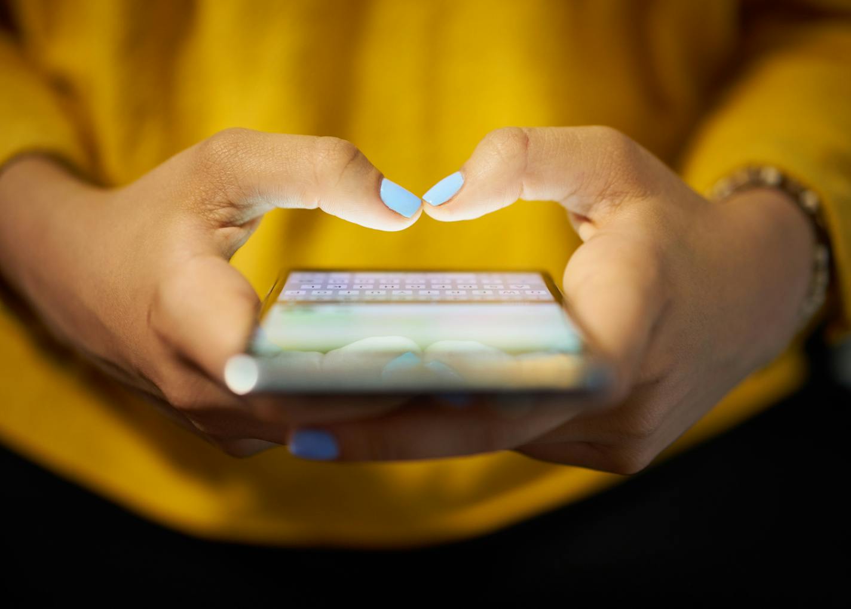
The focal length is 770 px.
The beaded bracelet is at a depth of 228 mm.
The depth at the smartphone is 160 mm.
